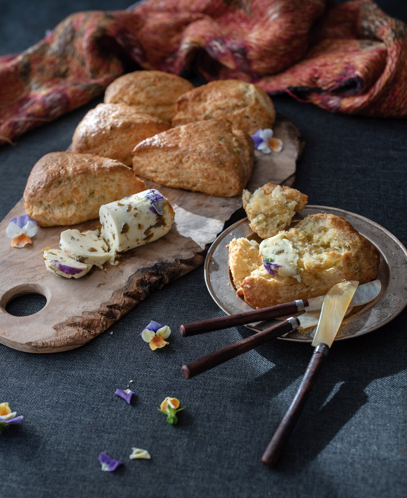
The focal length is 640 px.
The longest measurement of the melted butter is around 37 millimeters.
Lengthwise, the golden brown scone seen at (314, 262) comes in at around 98 millimeters.
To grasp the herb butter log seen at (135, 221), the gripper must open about 38 millimeters.
